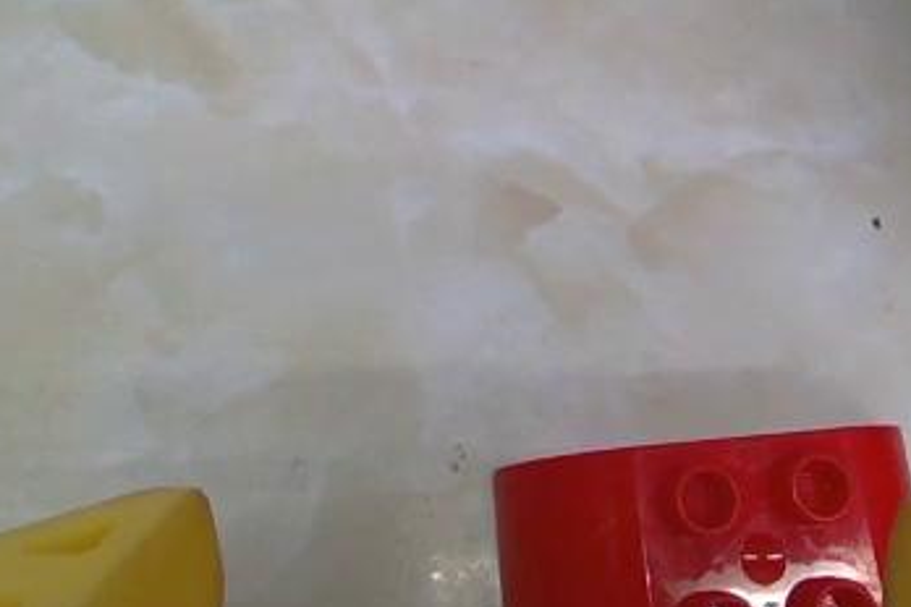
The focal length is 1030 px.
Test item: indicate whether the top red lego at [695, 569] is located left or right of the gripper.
right
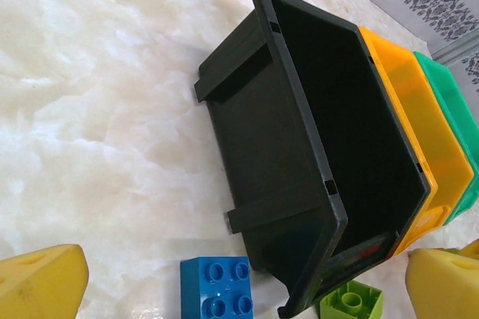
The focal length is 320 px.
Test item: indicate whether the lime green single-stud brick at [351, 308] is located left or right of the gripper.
right
